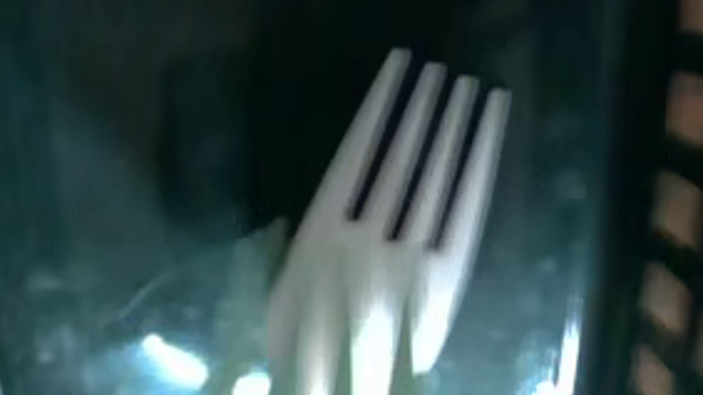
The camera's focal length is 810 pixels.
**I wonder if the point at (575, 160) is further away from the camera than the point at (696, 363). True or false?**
True.

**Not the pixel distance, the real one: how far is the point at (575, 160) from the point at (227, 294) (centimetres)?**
The distance of the point at (575, 160) from the point at (227, 294) is about 5.6 cm.

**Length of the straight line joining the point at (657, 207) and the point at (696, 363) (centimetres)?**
The Euclidean distance from the point at (657, 207) to the point at (696, 363) measures 2.2 cm.

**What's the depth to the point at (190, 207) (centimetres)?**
The depth at the point at (190, 207) is 12.2 cm.

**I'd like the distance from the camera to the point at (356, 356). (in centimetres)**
Relative to the camera, the point at (356, 356) sits at a depth of 10.9 cm.

